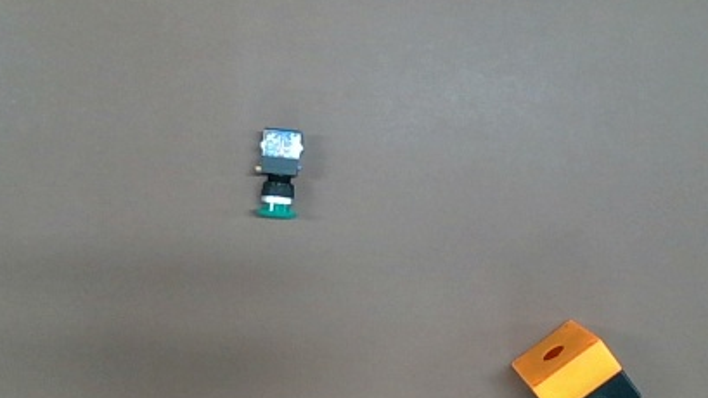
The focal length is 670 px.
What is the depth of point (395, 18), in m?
0.60
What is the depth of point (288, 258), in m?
0.63
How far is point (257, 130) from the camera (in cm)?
61.2
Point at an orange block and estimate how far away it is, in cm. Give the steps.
Pixel: (568, 364)
Edges: (534, 390), (601, 341)
Span in the image = √((601 − 534)² + (390 − 341)²) = 83 px
True span ≈ 7.0 cm
Distance from the camera = focal length × true span / span in the image = 670 × 7.0 / 83 = 56.5 cm
